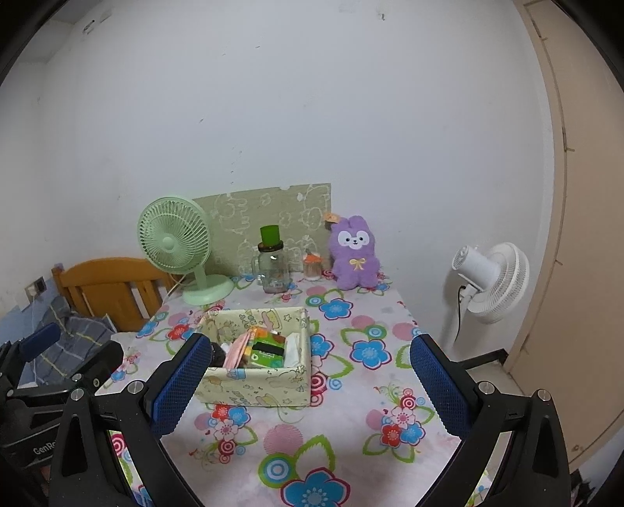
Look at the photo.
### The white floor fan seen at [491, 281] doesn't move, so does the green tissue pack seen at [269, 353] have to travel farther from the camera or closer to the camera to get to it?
Farther

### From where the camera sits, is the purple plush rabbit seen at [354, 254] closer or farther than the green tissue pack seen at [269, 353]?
Farther

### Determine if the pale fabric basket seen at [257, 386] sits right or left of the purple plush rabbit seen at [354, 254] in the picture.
Left

